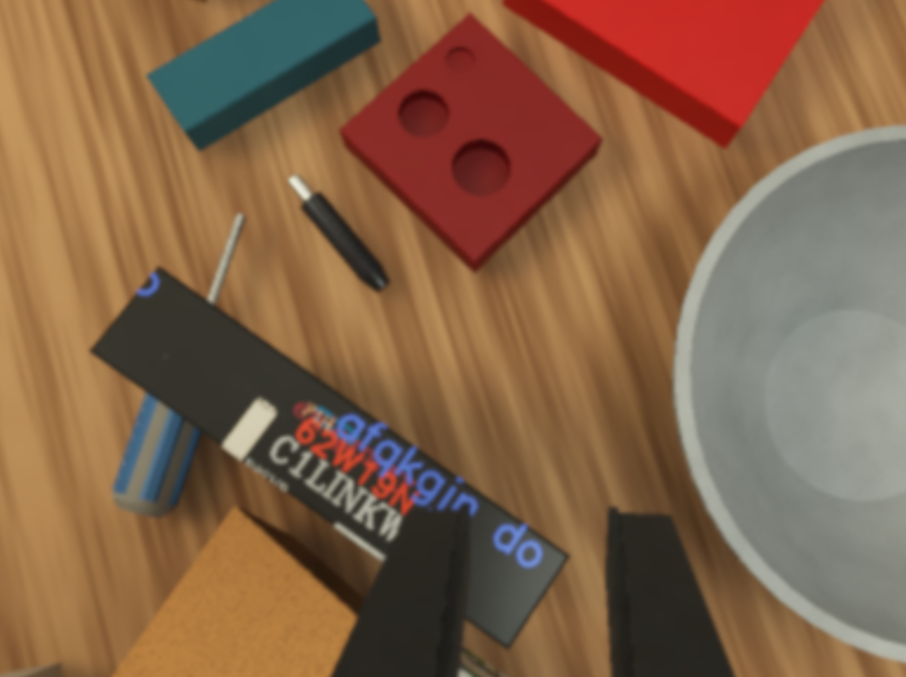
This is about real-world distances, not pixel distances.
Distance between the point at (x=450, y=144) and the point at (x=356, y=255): 5.1cm
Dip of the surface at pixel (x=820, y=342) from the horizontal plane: 0°
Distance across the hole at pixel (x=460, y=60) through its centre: 1.0cm
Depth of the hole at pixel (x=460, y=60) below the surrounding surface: 0.3cm
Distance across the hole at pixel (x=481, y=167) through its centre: 2.1cm
